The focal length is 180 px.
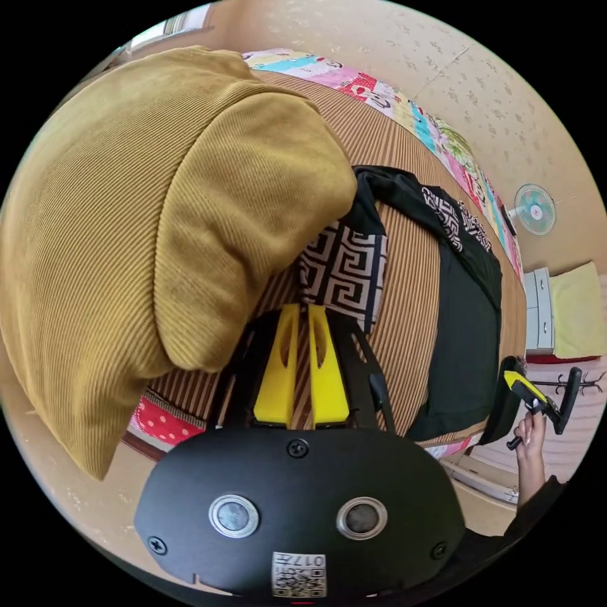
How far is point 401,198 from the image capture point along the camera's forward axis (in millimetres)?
260

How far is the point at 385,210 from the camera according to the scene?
262 millimetres
